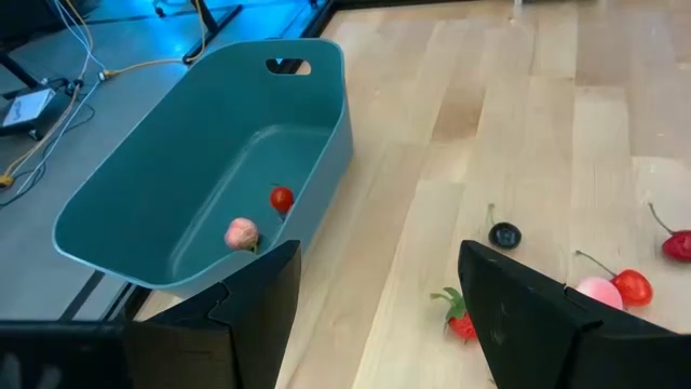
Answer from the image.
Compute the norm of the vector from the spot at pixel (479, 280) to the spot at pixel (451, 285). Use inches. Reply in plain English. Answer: In the real scene, the spot at pixel (479, 280) and the spot at pixel (451, 285) are separated by 8.6 inches, point to point.
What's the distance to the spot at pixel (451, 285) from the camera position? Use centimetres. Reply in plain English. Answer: The camera is separated from the spot at pixel (451, 285) by 29.6 centimetres.
